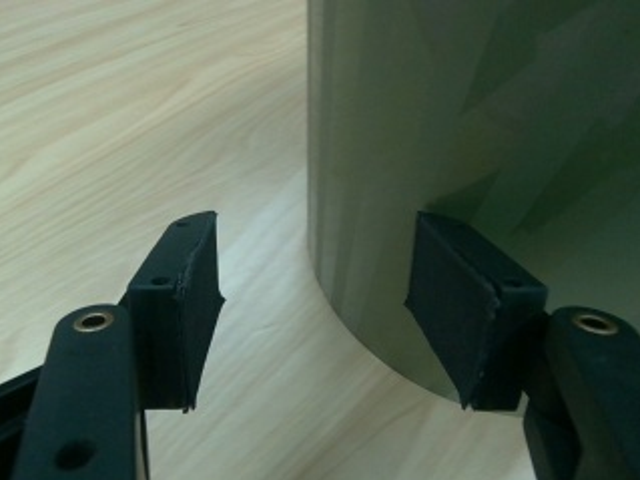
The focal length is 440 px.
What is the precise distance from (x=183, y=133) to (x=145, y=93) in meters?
0.049

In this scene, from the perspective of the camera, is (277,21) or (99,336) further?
(277,21)

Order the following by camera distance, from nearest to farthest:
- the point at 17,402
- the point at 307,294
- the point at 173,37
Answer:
the point at 17,402, the point at 307,294, the point at 173,37

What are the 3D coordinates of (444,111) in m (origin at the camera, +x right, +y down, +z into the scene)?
(0.027, -0.028, 0.098)

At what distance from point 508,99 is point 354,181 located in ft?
0.158

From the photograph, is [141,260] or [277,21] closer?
[141,260]

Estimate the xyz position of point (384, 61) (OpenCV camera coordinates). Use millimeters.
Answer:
(14, -41, 100)

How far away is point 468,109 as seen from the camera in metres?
0.095

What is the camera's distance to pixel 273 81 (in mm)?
285

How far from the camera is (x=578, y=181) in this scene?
0.097 meters

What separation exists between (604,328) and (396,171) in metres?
0.049

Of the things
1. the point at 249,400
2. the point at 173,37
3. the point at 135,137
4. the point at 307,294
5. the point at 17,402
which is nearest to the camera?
the point at 17,402

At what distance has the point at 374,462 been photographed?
0.498 ft

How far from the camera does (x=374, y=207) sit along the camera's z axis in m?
0.115

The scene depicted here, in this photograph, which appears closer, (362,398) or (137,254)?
(362,398)

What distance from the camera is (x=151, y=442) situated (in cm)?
14.6

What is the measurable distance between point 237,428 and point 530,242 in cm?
11.4

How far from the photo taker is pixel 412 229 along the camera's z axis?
0.108 meters

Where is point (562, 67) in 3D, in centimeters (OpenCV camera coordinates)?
(4.4, -3.1, 8.2)

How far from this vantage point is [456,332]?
8.7 cm

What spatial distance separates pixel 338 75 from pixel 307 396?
0.113 metres

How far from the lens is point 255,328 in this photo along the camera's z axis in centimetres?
17.7
